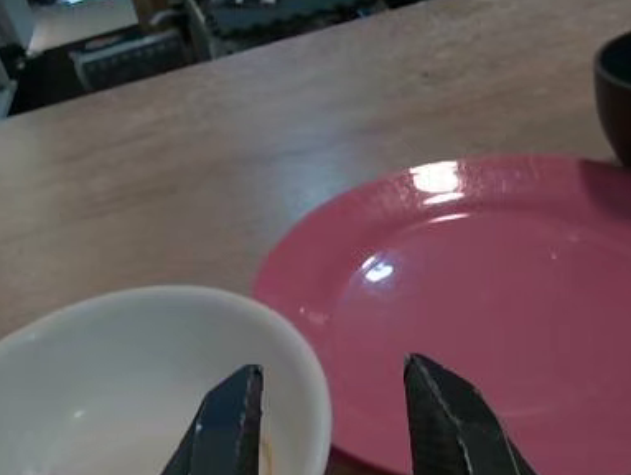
Say the depth of pixel 554,307. Reply in plain English.

Measured from the camera, pixel 554,307 is 28.3 cm away.

Tell me the distance from the viewpoint to pixel 341,325. Reply in plain English.

Looking through the camera, pixel 341,325 is about 29.2 cm away.

Estimate the extra distance from the camera to pixel 61,371 compared with pixel 213,444. Reply in plain English.

Seen from the camera, pixel 61,371 lies further off than pixel 213,444 by about 18.2 cm.

Relative to the camera, is pixel 442,175 farther off than pixel 102,104?

No.

How far off is pixel 554,307 from pixel 102,104? Reply in plain English.

Taking depth into account, pixel 102,104 and pixel 554,307 are 47.4 cm apart.

What's the camera's distance to pixel 448,2? Reply in plain English.

The range from the camera to pixel 448,2 is 65.8 cm.

how far is pixel 341,325 from pixel 448,2 in real life
Reply in plain English.

The distance from pixel 448,2 to pixel 341,325 is 46.2 cm.

